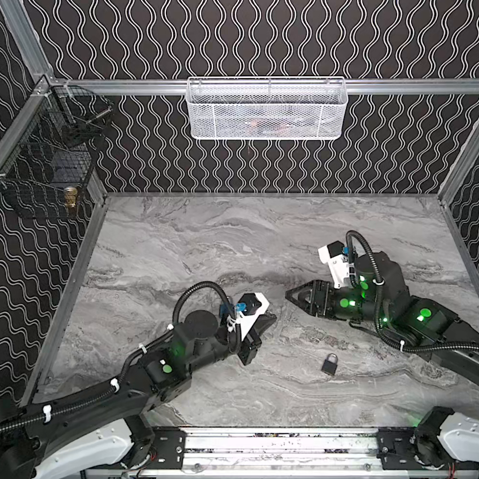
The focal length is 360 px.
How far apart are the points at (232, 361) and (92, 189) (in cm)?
75.2
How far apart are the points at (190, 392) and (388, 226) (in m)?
0.760
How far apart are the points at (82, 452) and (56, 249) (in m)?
0.614
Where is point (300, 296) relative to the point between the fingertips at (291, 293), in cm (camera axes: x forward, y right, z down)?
1.4, 1.9, 0.7
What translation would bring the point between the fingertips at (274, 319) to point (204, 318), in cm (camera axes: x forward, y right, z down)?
-14.4, -12.7, -3.6
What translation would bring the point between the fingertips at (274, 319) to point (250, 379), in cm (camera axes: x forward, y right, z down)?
9.9, -5.2, 16.4
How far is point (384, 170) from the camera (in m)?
1.197
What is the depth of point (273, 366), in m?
0.870
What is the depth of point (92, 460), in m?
0.577
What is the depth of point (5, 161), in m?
0.744
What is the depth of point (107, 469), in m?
0.733
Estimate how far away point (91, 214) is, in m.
1.240
